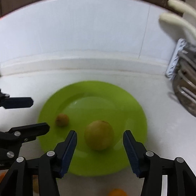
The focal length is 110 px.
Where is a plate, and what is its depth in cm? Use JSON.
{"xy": [116, 101], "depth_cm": 25.5}
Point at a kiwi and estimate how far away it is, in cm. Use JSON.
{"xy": [62, 119], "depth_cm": 19.3}
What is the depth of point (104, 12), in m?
0.230
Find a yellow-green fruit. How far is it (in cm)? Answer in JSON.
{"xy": [99, 135], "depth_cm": 15.8}
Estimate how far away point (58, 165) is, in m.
0.065
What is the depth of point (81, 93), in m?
0.262
